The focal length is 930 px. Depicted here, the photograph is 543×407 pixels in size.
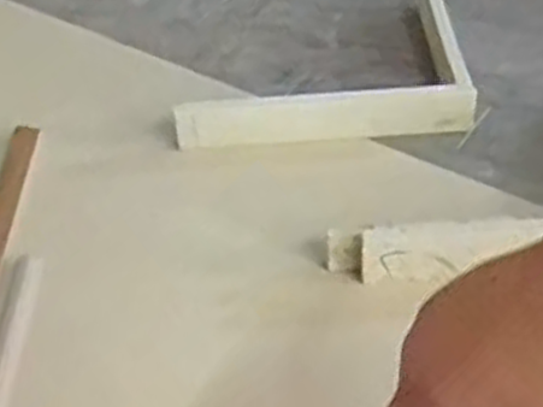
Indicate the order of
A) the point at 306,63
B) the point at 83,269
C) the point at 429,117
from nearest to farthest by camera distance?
the point at 83,269 → the point at 429,117 → the point at 306,63

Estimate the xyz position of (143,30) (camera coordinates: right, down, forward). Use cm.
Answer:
(-14.8, -20.1, 109.7)

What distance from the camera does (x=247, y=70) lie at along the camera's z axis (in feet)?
3.456

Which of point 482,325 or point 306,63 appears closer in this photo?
point 482,325

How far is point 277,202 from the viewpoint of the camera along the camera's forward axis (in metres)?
0.913

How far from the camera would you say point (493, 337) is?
15.98 inches

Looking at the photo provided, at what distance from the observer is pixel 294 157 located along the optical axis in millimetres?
927

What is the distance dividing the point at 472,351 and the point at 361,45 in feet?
2.414

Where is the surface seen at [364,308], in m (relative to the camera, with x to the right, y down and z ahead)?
(0.081, 0.092, 0.810)

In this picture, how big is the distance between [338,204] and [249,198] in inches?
3.58

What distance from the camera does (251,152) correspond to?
3.038 feet

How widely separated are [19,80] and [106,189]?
200 millimetres

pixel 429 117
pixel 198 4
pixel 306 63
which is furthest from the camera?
pixel 198 4

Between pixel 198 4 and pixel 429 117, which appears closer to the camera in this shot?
pixel 429 117

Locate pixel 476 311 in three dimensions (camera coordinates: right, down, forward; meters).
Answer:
(0.092, 0.048, 0.414)

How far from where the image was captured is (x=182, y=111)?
945mm

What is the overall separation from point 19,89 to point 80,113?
8.0 centimetres

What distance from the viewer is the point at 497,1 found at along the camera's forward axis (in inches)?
44.22

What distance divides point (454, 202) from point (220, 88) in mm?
274

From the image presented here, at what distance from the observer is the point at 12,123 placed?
98.7 centimetres

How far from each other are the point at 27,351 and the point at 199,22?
0.510 meters

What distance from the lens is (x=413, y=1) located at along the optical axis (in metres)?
1.199

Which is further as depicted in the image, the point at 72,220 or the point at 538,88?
the point at 538,88
